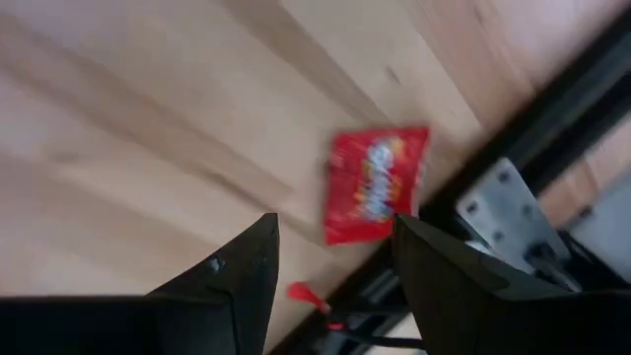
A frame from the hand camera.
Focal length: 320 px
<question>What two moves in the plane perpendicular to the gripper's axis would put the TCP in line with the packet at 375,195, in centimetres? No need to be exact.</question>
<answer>3 centimeters right and 3 centimeters down</answer>
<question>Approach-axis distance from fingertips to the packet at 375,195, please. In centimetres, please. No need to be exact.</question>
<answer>about 10 centimeters</answer>
